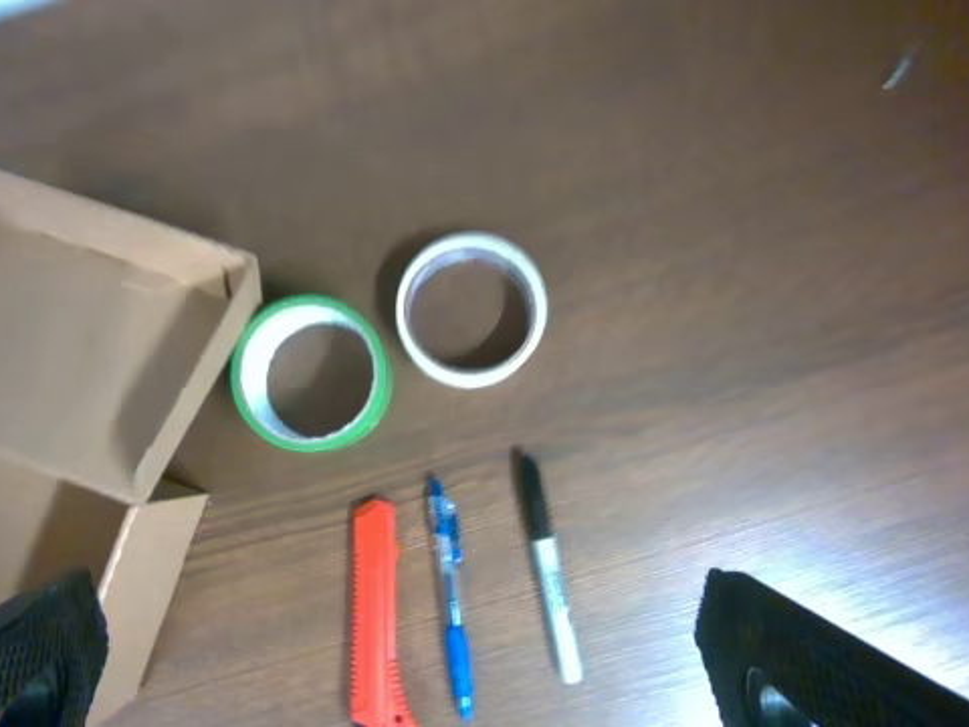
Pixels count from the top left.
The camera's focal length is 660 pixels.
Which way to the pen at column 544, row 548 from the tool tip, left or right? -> The answer is right.
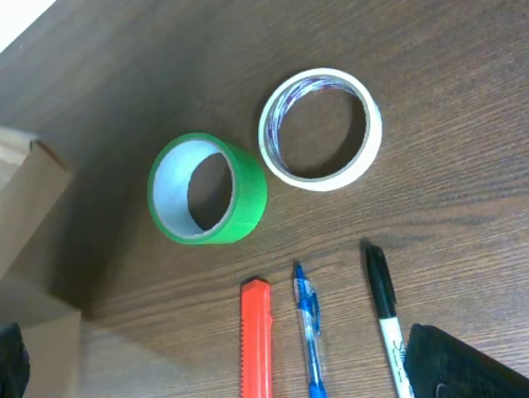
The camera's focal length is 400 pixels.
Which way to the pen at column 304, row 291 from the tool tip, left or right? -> The answer is right.
